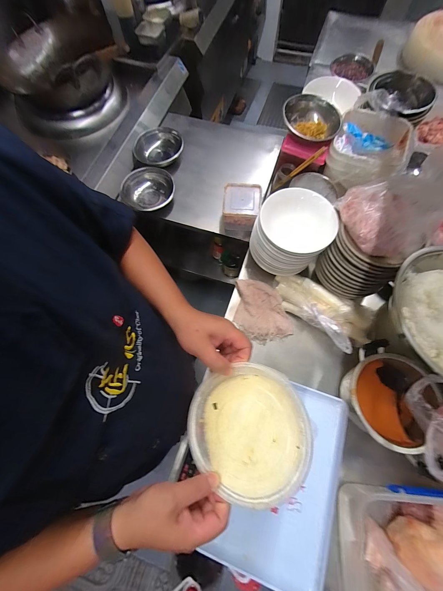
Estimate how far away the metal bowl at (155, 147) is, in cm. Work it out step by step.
Endpoints: (133, 147), (183, 147)
Actual size ≈ 18.8 cm
Size in the image = 183 - 133 = 50 px
Focal length ≈ 240 px
Depth = focal length * actual size / size in the image = 240 * 18.8 / 50 = 90.2 cm
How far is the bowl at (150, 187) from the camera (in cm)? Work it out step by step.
Endpoints: (120, 189), (174, 189)
Actual size ≈ 18.8 cm
Size in the image = 174 - 120 = 54 px
Depth = focal length * actual size / size in the image = 240 * 18.8 / 54 = 83.6 cm
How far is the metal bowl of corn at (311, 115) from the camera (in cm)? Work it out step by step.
Endpoints: (283, 118), (341, 118)
Actual size ≈ 17.9 cm
Size in the image = 341 - 283 = 58 px
Depth = focal length * actual size / size in the image = 240 * 17.9 / 58 = 74.1 cm
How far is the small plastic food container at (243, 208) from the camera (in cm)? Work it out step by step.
Endpoints: (240, 183), (241, 239)
Actual size ≈ 17.9 cm
Size in the image = sqrt((241 - 240)^2 + (239 - 183)^2) = 56 px
Depth = focal length * actual size / size in the image = 240 * 17.9 / 56 = 76.7 cm
